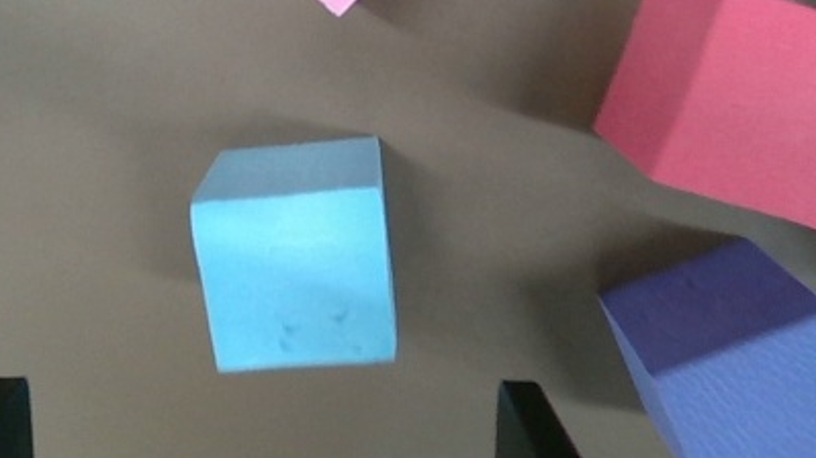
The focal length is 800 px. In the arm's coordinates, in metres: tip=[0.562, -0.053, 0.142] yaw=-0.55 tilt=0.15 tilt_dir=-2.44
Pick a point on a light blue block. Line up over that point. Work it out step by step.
Light blue block: pixel (291, 230)
Where the gripper would land: (293, 259)
Offset right in the picture ≈ 0.000 m
Offset up in the picture ≈ 0.010 m
Picture right, in the arm's axes = (cos(yaw), sin(yaw)) = (cos(-0.55), sin(-0.55)) = (0.853, -0.523)
Picture up, in the arm's axes = (-sin(yaw), cos(yaw)) = (0.523, 0.853)
Move = offset right × picture right + offset up × picture up = 0.000 × (0.853, -0.523) + 0.010 × (0.523, 0.853) = (0.005, 0.009) m
Target = tip + move = (0.562, -0.053) + (0.005, 0.009) = (0.567, -0.044) m
Length of the move = √(0.005² + 0.009²) = 0.010 m
Lined up already (within 0.02 m)? 0.010 < 0.02, so yes
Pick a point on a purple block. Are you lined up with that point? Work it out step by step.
Purple block: pixel (741, 360)
Where the gripper would land: (293, 259)
Offset right in the picture ≈ 0.143 m
Offset up in the picture ≈ -0.036 m
Picture right, in the arm's axes = (cos(yaw), sin(yaw)) = (cos(-0.55), sin(-0.55)) = (0.853, -0.523)
Picture up, in the arm's axes = (-sin(yaw), cos(yaw)) = (0.523, 0.853)
Move = offset right × picture right + offset up × picture up = 0.143 × (0.853, -0.523) + (-0.036) × (0.523, 0.853) = (0.103, -0.105) m
Target = tip + move = (0.562, -0.053) + (0.103, -0.105) = (0.665, -0.158) m
Length of the move = √(0.103² + (-0.105)²) = 0.147 m
Lined up (within 0.02 m)? 0.147 ≥ 0.02, so no
